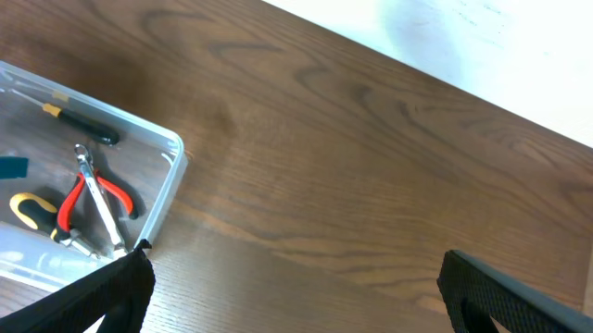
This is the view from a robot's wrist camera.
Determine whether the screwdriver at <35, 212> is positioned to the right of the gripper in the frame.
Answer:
No
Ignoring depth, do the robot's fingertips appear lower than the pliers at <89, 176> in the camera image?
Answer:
Yes.
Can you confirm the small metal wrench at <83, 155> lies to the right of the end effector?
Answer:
No
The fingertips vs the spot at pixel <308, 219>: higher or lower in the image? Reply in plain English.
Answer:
The fingertips are lower in the image.
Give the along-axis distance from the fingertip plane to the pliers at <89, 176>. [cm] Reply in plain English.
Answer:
Around 26.5 cm to go.
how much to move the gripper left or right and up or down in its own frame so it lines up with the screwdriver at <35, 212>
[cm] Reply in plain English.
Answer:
The sideways and vertical offset from the gripper's axis to the screwdriver at <35, 212> is 30.5 cm to the left and 12.5 cm down.
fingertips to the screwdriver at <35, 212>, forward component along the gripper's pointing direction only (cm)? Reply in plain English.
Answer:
The screwdriver at <35, 212> is 22.2 cm ahead.
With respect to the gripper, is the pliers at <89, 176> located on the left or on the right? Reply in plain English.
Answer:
Left!
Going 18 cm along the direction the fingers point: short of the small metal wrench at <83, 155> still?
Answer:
Yes
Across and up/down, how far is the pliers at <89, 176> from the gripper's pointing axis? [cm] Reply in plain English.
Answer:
The in-plane displacement from the gripper axis to the pliers at <89, 176> amounts to 26.1 cm to the left and 9.9 cm down.
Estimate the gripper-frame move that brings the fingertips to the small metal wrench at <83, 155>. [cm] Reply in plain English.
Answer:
Move 27.2 cm to the left, 7.7 cm down and 28.0 cm forward.
